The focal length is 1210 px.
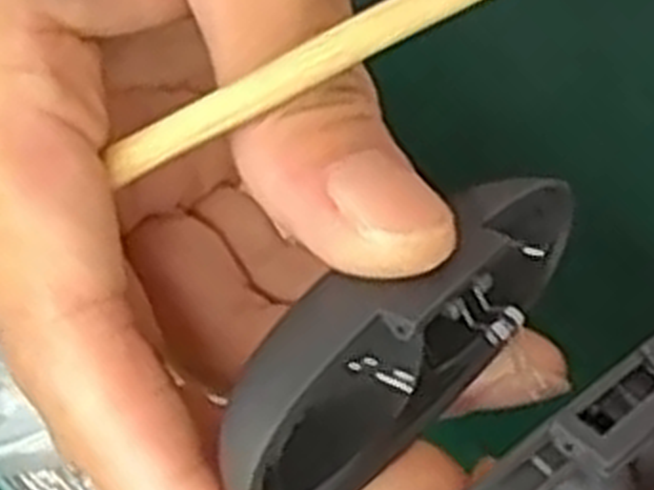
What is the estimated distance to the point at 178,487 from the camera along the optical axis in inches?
5.37

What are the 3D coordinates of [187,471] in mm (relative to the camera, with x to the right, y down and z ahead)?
(-16, 26, 138)

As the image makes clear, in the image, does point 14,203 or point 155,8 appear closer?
point 14,203

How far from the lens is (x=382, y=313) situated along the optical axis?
140 millimetres

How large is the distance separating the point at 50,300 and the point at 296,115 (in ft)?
0.126

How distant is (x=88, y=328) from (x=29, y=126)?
2.5cm

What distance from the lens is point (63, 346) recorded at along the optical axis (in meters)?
0.137

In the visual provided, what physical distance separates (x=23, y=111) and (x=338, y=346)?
1.84 inches

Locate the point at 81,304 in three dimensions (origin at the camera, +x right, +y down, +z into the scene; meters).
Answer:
(-0.029, 0.007, 0.139)

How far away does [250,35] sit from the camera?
15.4 cm

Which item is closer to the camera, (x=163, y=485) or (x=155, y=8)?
(x=163, y=485)

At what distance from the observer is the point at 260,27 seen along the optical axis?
0.153m

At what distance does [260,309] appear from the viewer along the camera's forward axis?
177mm

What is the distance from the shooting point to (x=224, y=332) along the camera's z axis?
17.5 cm

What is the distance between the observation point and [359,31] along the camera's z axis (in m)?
0.147

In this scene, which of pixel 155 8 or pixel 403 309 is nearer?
pixel 403 309

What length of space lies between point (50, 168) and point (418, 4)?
0.157 ft

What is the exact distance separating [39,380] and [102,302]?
0.038ft

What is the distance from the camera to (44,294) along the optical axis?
0.138 metres

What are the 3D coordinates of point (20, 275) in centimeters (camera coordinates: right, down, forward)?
(-3.6, 0.4, 13.8)
